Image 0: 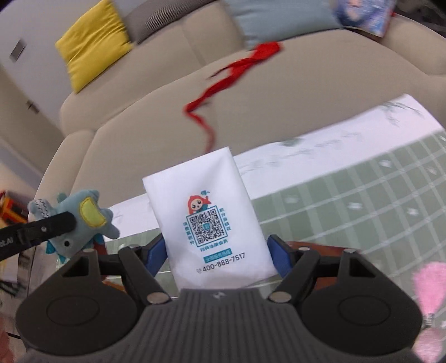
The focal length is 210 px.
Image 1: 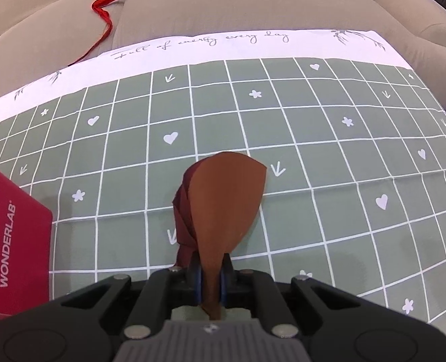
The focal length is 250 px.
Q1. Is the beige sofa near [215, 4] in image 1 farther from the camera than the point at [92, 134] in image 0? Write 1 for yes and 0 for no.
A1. 0

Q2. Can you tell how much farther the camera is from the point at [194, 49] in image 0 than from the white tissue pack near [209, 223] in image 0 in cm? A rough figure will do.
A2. 69 centimetres

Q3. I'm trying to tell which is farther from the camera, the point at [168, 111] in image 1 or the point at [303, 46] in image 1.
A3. The point at [303, 46] in image 1

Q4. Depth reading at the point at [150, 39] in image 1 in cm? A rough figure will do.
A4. 37 centimetres

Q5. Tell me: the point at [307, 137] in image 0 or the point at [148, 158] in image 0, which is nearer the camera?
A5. The point at [307, 137] in image 0

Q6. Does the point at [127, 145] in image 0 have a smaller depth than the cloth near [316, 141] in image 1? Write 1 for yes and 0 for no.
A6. 0

